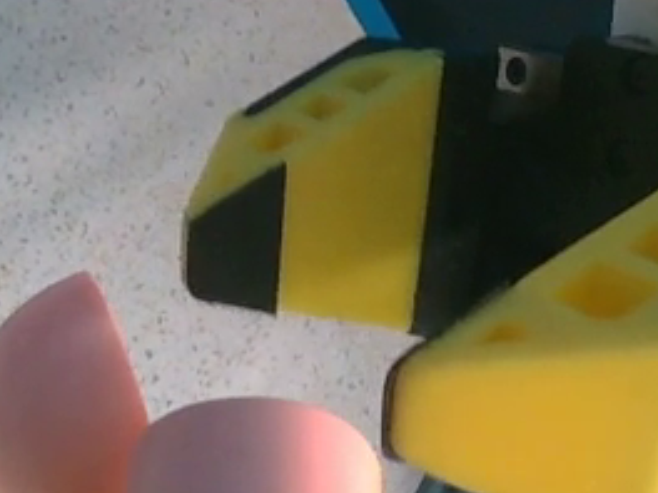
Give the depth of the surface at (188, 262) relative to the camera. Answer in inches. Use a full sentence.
Along the camera's viewing axis, the surface at (188, 262) is 6.6 inches out.
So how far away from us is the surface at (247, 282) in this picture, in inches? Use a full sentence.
From the viewpoint of this photo, the surface at (247, 282) is 6.9 inches away.
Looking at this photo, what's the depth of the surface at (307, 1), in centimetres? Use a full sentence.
The surface at (307, 1) appears at a camera distance of 61.7 centimetres.
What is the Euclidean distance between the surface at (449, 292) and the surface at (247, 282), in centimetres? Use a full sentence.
The real-world distance between the surface at (449, 292) and the surface at (247, 282) is approximately 5.4 centimetres.
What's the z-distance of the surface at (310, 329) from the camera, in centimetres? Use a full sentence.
In camera coordinates, the surface at (310, 329) has a depth of 48.7 centimetres.
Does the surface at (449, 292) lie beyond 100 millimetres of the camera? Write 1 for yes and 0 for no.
1
